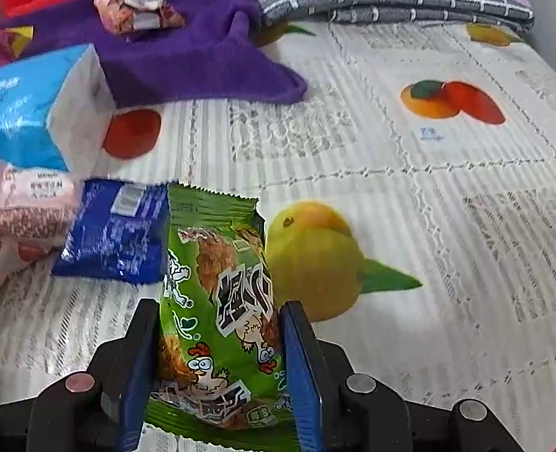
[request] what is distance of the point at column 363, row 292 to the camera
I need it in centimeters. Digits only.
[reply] 16.1
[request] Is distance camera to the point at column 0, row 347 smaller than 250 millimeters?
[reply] yes
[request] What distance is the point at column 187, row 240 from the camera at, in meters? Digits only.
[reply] 0.093
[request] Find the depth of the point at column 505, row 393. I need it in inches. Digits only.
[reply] 5.1
